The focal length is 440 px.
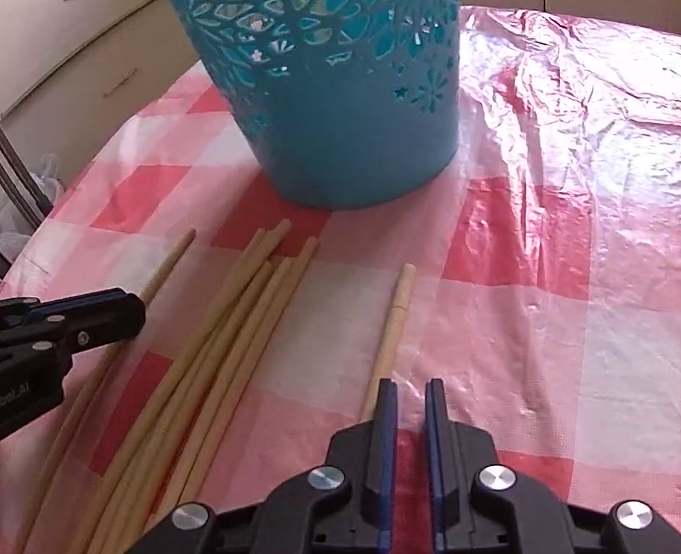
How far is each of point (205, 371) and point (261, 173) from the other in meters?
0.114

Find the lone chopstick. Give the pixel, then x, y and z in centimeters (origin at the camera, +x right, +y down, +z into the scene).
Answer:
[395,316], at (1.9, 1.4, 15.0)

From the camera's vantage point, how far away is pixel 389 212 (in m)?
0.183

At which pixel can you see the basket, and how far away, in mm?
[328, 46], 126 mm

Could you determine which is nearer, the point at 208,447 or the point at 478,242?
the point at 208,447

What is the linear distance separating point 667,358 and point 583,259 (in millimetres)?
49

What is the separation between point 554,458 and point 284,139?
0.146 metres

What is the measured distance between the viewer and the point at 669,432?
9.6 cm

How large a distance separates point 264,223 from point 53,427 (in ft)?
0.457

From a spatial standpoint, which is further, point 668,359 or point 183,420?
point 183,420

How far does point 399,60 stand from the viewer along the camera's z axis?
5.40 inches

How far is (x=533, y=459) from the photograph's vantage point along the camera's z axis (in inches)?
4.20

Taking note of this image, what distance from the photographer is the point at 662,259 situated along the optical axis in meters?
0.131

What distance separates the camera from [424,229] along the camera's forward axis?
172mm

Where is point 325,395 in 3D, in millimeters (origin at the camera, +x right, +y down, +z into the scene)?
(-6, 38, 139)

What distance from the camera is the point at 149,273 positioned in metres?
0.202

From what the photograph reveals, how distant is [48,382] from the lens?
0.111 m

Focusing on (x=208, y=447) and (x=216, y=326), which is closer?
(x=208, y=447)

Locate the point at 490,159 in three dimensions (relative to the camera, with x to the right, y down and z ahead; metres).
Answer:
(0.068, -0.055, 0.188)
